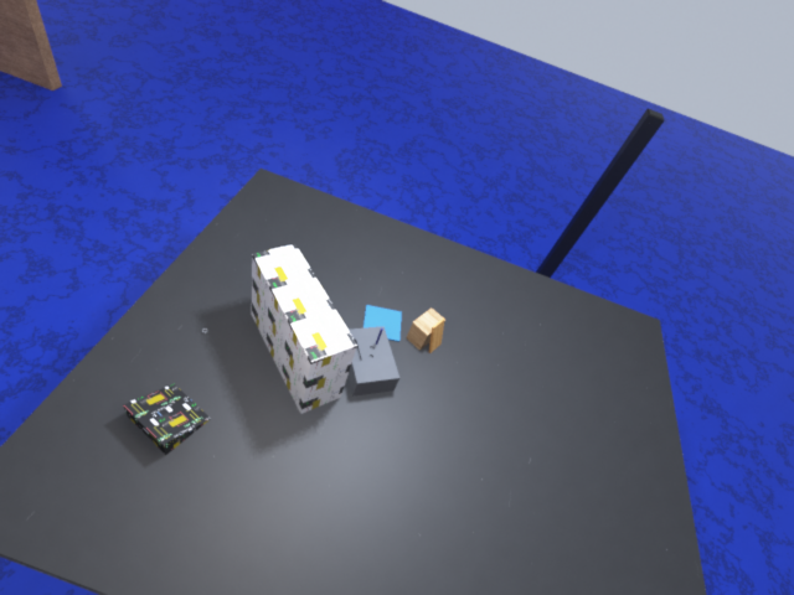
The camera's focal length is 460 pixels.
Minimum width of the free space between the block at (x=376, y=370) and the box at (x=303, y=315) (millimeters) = 24
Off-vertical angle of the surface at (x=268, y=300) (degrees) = 0
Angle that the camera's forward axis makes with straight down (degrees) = 43
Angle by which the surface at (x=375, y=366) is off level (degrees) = 0
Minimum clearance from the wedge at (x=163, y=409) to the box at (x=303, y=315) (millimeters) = 144
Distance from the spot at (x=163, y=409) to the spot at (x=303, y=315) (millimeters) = 287
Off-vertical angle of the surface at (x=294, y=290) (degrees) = 90
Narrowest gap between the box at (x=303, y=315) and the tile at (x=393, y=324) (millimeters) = 113
